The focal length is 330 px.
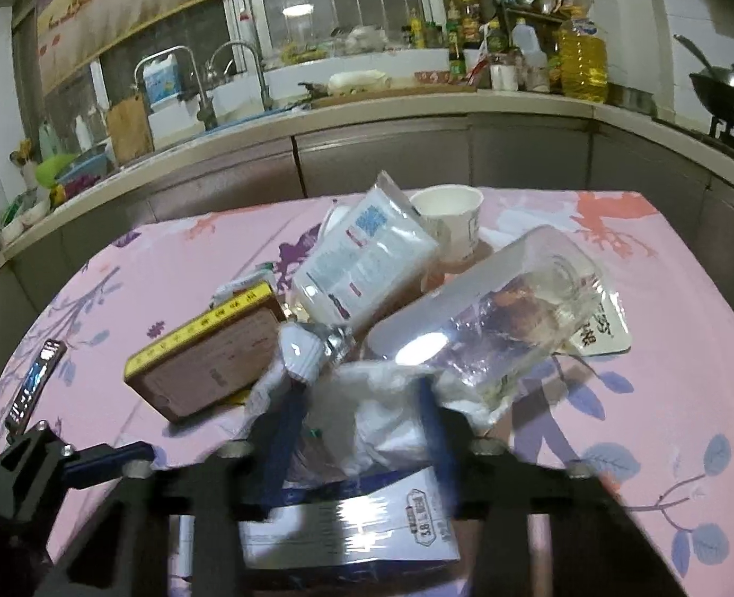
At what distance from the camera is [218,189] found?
0.65 m

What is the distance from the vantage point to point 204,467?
6.9 cm

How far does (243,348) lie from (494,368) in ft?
0.50

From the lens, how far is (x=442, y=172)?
686 mm

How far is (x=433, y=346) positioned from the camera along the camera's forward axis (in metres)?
0.15

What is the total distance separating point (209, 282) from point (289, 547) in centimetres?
31.9

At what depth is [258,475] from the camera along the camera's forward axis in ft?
0.23

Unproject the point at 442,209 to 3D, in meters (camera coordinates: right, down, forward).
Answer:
(0.073, -0.086, 0.301)

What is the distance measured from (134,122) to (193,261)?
103.3 centimetres

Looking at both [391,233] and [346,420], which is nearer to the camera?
[346,420]

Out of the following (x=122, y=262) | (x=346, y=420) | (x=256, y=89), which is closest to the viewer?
(x=346, y=420)

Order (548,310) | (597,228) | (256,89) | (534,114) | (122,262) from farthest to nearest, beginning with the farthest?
(256,89)
(534,114)
(122,262)
(597,228)
(548,310)

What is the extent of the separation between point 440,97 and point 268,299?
61.2 centimetres

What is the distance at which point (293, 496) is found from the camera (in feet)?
0.38

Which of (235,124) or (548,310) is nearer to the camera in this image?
(548,310)

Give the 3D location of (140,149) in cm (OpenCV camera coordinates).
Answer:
(-88.0, -59.2, 95.2)

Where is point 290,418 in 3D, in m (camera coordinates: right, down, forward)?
(-0.024, 0.038, 0.096)

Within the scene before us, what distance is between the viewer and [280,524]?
0.11m

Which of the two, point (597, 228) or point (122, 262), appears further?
point (122, 262)

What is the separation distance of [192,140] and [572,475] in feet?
2.85

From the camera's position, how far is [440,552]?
0.301 ft

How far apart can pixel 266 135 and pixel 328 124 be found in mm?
130

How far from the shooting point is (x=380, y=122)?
1.996 ft
